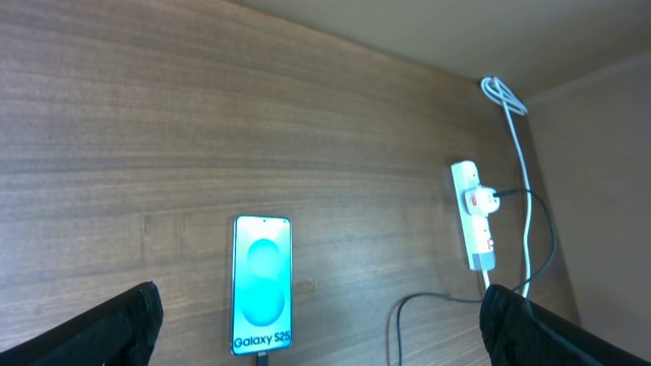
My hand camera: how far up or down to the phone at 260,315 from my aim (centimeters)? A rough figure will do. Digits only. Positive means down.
21
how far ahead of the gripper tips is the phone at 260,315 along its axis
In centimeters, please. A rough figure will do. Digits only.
19
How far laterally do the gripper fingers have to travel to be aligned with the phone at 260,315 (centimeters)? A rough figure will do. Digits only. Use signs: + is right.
-7
